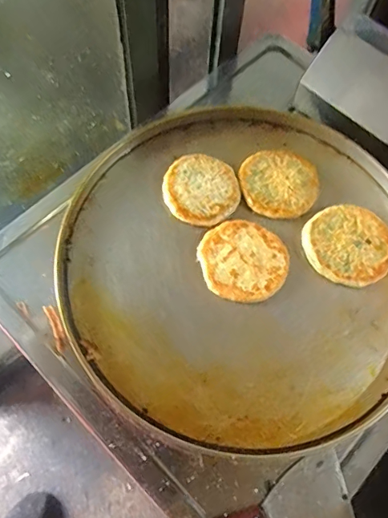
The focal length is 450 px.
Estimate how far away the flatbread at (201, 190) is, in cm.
69.3
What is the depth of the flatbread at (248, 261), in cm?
64.9
